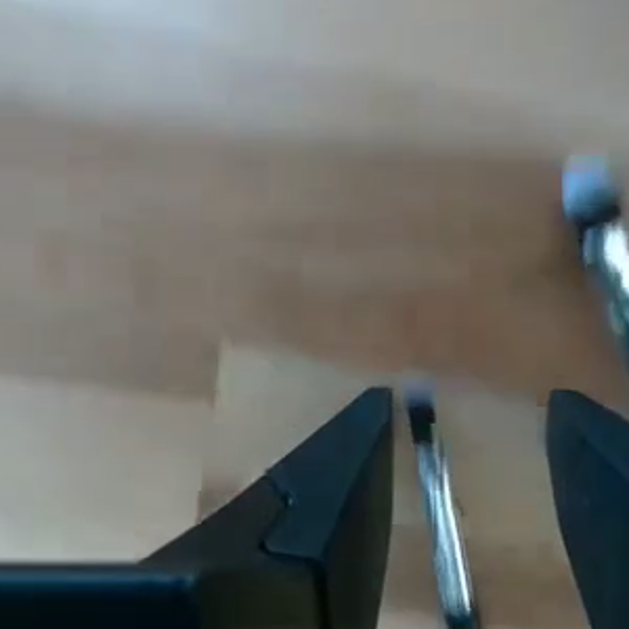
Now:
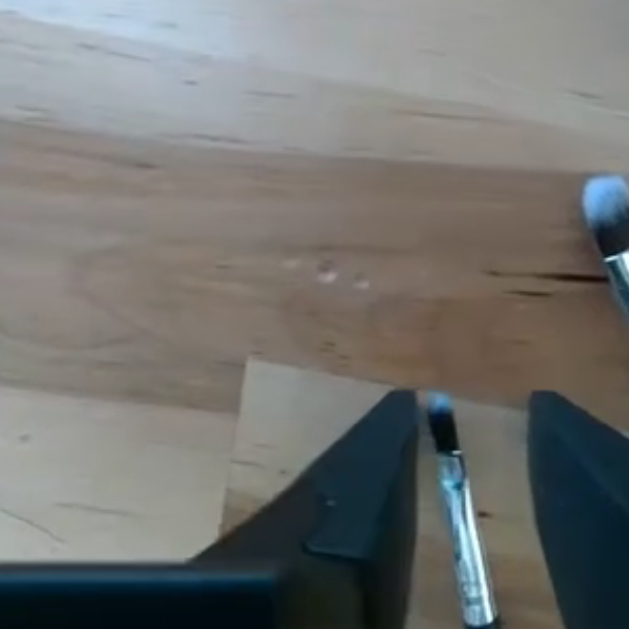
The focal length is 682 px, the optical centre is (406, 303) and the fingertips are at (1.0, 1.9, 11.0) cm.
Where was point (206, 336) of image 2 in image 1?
[178, 320]
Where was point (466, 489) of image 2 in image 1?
[445, 479]
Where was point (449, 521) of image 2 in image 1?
[428, 512]
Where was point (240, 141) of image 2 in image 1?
[210, 117]
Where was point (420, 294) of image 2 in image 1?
[398, 277]
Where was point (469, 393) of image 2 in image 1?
[447, 380]
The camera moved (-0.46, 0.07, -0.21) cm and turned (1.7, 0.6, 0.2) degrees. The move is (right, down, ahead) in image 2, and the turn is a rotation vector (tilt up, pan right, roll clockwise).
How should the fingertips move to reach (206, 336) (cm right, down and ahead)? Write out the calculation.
Same point in image 1: (178, 320)
Lens distortion: small
Without the rotation = (178, 320) rotated by (-1.7, -0.6, -0.2) degrees = (170, 341)
Disparity in x = 170 − 206 = -36 px
Pixels from centre = 170 − 406 = -236 px
Depth = (focal length × move right − pixels from centre × move ahead) ÷ disparity = (682 × (-0.46) − (-236) × (-0.21)) ÷ (-36) = (-313.72 − 49.56) ÷ (-36) = -363.28 ÷ (-36) = 10.1 cm
Right of the camera = (x − centre x) × depth ÷ focal length = (206 − 406) × 10.1 ÷ 682 = -3.0 cm
Down from the camera = (y − centre y) × depth ÷ focal length = (336 − 303) × 10.1 ÷ 682 = 0.5 cm
From the fingertips = (right, down, depth) − fingertips = (-3.0, 0.5, 10.1) − (1.0, 1.9, 11.0) = (-4.0, -1.4, -0.9) cm
Between the fingers? maybe
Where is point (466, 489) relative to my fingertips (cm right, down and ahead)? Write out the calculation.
Same point in image 1: (445, 479)
Lens distortion: small
Without the rotation = (445, 479) rotated by (-1.7, -0.6, -0.2) degrees = (439, 501)
Disparity in x = 439 − 466 = -27 px
Pixels from centre = 439 − 406 = 33 px
Depth = (focal length × move right − pixels from centre × move ahead) ÷ disparity = (682 × (-0.46) − 33 × (-0.21)) ÷ (-27) = (-313.72 − (-6.93)) ÷ (-27) = -306.79 ÷ (-27) = 11.4 cm
Right of the camera = (x − centre x) × depth ÷ focal length = (466 − 406) × 11.4 ÷ 682 = 1.0 cm
Down from the camera = (y − centre y) × depth ÷ focal length = (489 − 303) × 11.4 ÷ 682 = 3.1 cm
From the fingertips = (right, down, depth) − fingertips = (1.0, 3.1, 11.4) − (1.0, 1.9, 11.0) = (0.0, 1.2, 0.4) cm
Between the fingers? maybe
